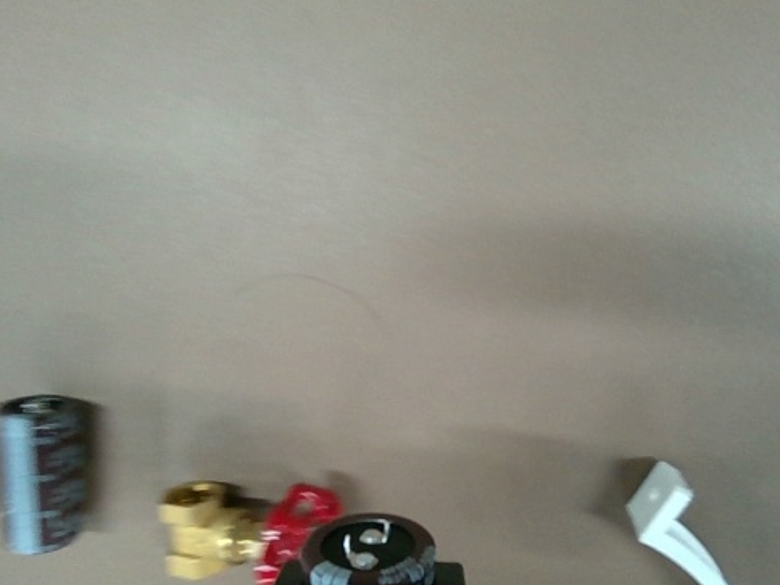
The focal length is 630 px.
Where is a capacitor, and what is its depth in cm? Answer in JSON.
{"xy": [44, 440], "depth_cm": 24.7}
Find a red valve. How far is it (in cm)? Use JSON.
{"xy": [310, 506], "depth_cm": 23.7}
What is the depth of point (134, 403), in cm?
26.5
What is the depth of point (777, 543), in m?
0.254
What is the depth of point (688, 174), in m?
0.220
